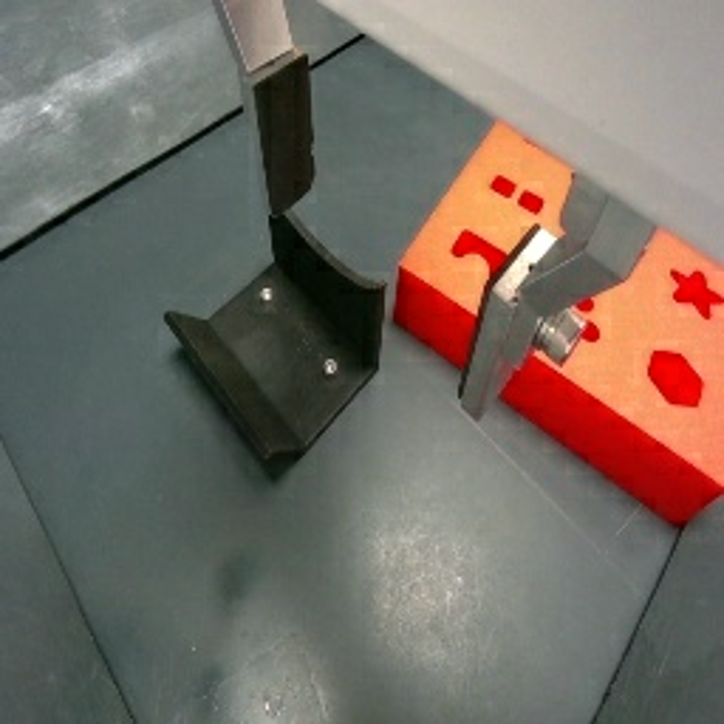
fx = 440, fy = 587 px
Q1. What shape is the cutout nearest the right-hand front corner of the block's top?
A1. It is a hexagon.

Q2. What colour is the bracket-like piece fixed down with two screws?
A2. It is black.

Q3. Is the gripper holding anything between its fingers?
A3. No, nothing

Q4. does the spot at x=278, y=360 sit further than 20 centimeters away from the lens
(Y/N)
A4. Y

Q5. Determine the distance from the spot at pixel x=448, y=541 to the spot at x=629, y=366. Give it in cm.
A5. That's roughly 14.9 centimeters.

